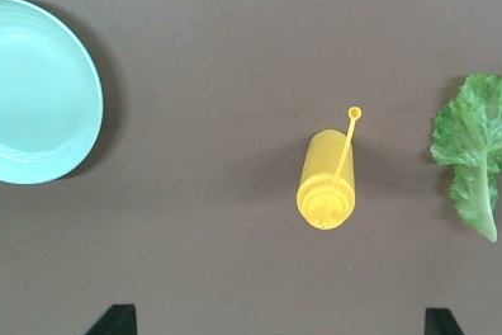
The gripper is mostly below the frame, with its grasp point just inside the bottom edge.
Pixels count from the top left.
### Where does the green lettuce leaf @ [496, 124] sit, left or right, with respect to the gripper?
right

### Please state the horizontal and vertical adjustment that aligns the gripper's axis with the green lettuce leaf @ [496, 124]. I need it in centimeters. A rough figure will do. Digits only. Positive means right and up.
20, 4

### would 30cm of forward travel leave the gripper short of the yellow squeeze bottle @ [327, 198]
No

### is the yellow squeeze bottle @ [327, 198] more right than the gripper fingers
Yes

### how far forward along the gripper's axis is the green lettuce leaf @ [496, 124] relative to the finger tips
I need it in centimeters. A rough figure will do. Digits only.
34

